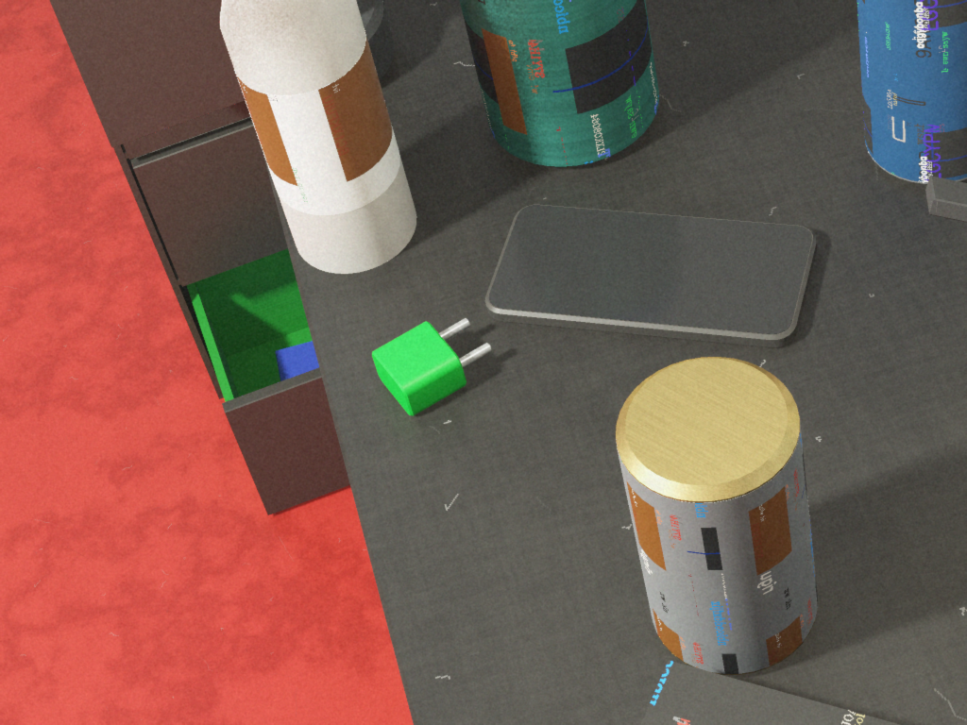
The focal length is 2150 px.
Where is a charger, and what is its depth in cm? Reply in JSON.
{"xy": [424, 365], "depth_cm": 94.5}
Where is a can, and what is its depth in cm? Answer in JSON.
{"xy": [721, 513], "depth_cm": 75.6}
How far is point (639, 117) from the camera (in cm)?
102.8
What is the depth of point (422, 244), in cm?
102.3
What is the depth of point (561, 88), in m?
0.993
